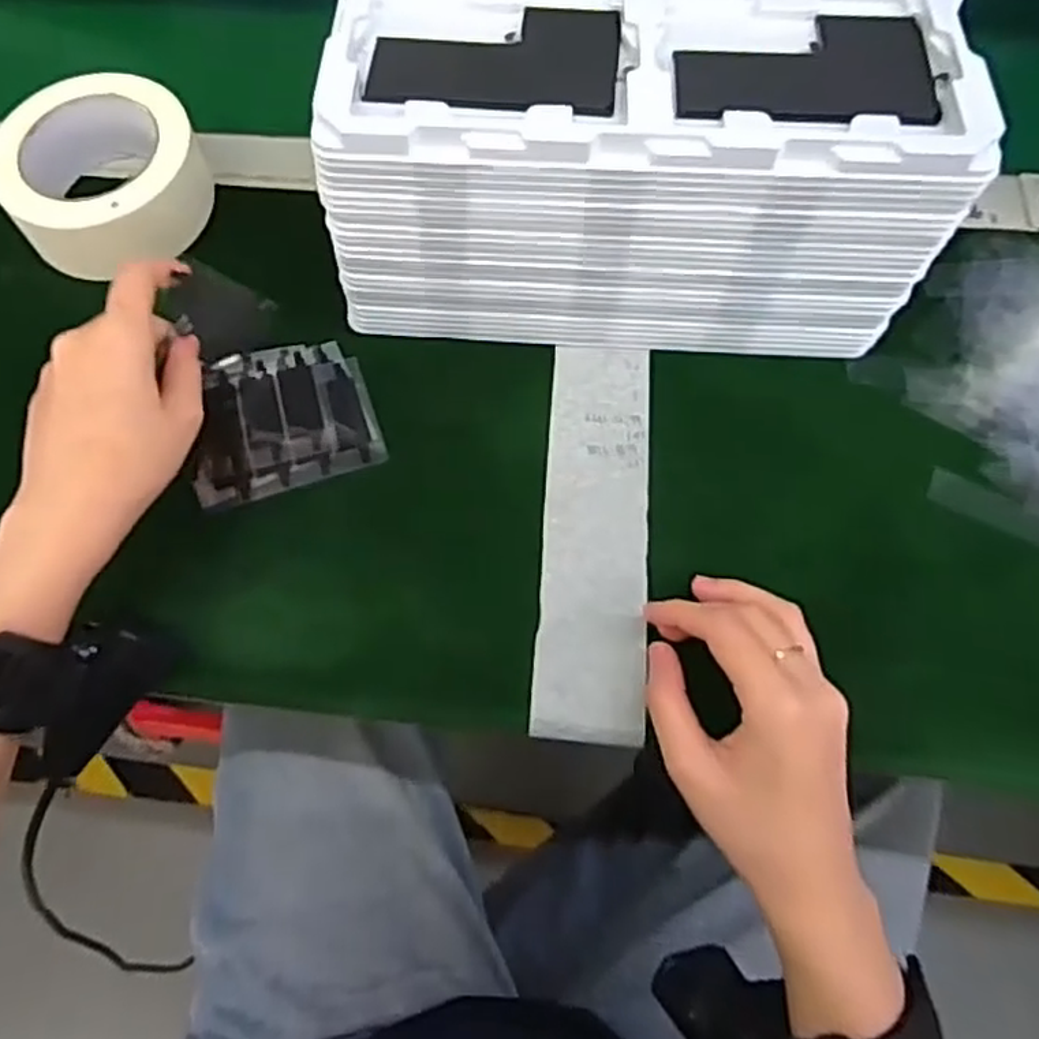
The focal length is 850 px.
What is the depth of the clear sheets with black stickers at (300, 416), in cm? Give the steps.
Edges: (190, 464), (374, 409)
True span ≈ 10.0 cm
Span in pixels = √((374 − 190)² + (464 − 409)²) = 192 px
Distance = focal length × true span ÷ span in pixels = 850 × 10.0 ÷ 192 = 44.3 cm
